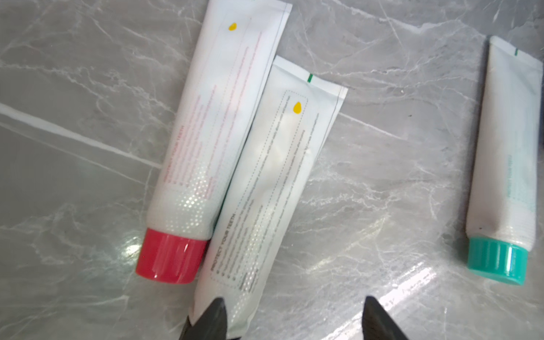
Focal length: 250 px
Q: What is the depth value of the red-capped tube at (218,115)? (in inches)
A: 5.4
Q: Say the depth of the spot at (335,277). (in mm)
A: 146
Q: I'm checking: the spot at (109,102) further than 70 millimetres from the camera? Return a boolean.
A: True
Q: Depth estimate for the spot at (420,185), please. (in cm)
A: 15.5
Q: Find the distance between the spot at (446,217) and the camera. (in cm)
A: 15.4
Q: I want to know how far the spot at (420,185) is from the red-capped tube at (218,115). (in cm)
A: 13.5
